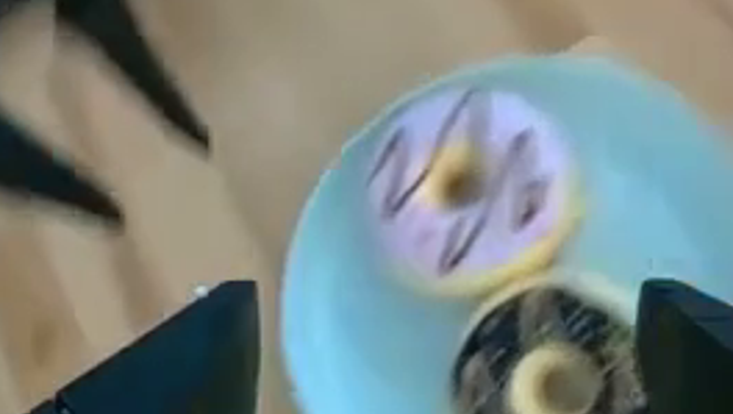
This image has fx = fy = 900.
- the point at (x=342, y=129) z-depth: 15.9 inches
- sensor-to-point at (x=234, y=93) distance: 17.0 inches
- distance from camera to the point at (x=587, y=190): 13.9 inches
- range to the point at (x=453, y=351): 14.1 inches
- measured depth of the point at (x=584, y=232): 13.7 inches
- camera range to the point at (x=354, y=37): 16.4 inches
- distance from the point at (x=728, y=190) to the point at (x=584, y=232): 2.2 inches
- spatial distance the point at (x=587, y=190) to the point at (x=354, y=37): 5.3 inches
